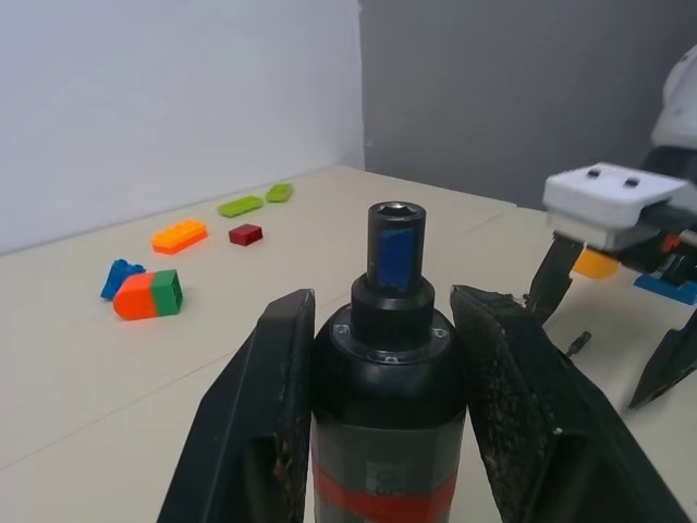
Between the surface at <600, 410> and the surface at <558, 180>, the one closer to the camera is the surface at <600, 410>.
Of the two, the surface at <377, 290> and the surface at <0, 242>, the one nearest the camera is the surface at <377, 290>.
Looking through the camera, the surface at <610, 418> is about 0.062 m away.
